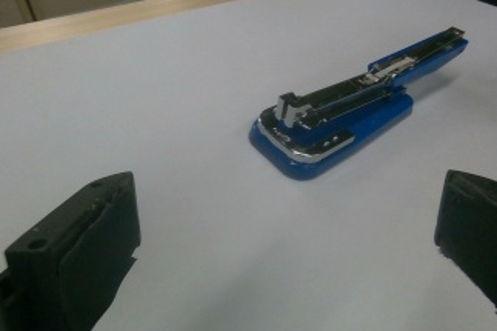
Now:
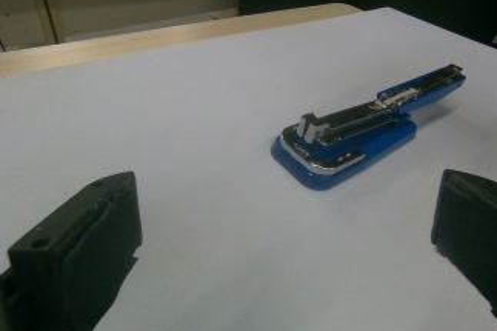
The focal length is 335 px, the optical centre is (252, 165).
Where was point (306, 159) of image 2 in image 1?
[288, 146]
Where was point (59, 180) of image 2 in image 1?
[5, 185]
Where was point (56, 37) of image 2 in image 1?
[34, 17]
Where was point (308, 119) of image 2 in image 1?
[287, 99]
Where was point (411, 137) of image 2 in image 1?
[407, 113]
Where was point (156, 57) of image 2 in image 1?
[122, 36]
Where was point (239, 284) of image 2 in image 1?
[209, 298]
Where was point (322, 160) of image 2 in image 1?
[305, 146]
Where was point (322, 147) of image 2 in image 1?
[305, 130]
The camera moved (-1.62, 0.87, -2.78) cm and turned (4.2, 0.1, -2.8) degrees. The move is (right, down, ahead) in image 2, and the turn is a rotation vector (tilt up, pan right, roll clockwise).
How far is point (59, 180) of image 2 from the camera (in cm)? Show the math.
In image 1: (5, 185)
Lens distortion: small
Without the rotation = (5, 185) rotated by (-4.2, -0.1, 2.8) degrees = (1, 198)
Parallax in x = 1 - 59 = -58 px
Pixels from centre = 1 - 252 = -251 px
Depth = (focal length * move right - pixels from centre * move ahead) / parallax = (335 * (-1.62) - (-251) * (-2.78)) / (-58) = (-542.7 - 697.78) / (-58) = -1240.48 / (-58) = 21.4 cm
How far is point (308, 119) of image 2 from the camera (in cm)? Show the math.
In image 1: (287, 99)
Lens distortion: small
Without the rotation = (287, 99) rotated by (-4.2, -0.1, 2.8) degrees = (289, 126)
Parallax in x = 289 - 308 = -19 px
Pixels from centre = 289 - 252 = 37 px
Depth = (focal length * move right - pixels from centre * move ahead) / parallax = (335 * (-1.62) - 37 * (-2.78)) / (-19) = (-542.7 - (-102.86)) / (-19) = -439.84 / (-19) = 23.1 cm
